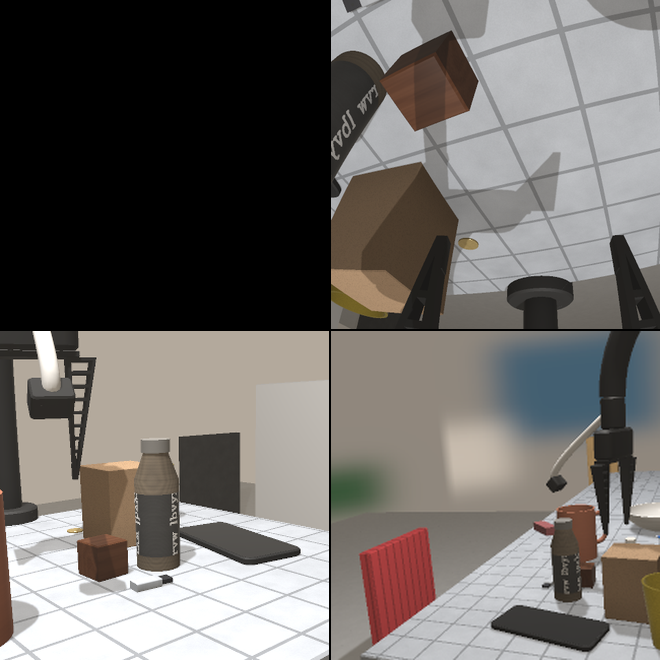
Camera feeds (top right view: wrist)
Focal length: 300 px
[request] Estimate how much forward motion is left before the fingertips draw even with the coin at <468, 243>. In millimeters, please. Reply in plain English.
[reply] The coin at <468, 243> lies ahead of the gripper tips, along the gripper axis, by 88 millimeters.
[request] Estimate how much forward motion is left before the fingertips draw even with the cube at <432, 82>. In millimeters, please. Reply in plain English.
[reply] The cube at <432, 82> lies ahead of the gripper tips, along the gripper axis, by 58 millimeters.
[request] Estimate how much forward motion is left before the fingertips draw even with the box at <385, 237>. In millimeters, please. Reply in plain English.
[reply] The box at <385, 237> lies ahead of the gripper tips, along the gripper axis, by 23 millimeters.
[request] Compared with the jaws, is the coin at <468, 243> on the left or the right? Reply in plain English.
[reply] To center on the coin at <468, 243>, the arm must translate left.
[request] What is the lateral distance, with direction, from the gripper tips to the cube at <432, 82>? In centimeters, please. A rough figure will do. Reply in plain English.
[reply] The side-to-side move that centers the gripper on the cube at <432, 82> is 5 centimeters to the left.
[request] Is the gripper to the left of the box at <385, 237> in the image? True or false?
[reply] false
